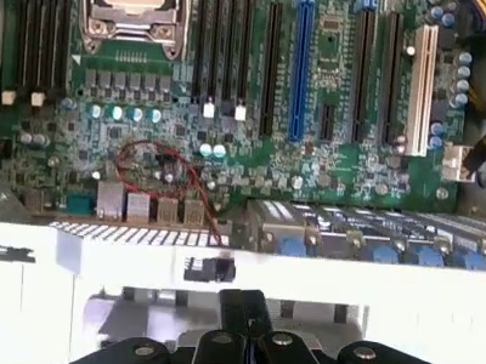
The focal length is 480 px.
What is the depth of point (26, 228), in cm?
19.9
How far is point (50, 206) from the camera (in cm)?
33.2
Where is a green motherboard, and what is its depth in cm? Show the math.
Position in the image: (238, 22)
Edge pixels: (4, 46), (457, 46)
Span in pixels = 457 − 4 = 453 px
True span ≈ 31.1 cm
Depth = focal length × true span / span in pixels = 480 × 31.1 / 453 = 33.0 cm
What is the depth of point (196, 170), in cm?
33.3
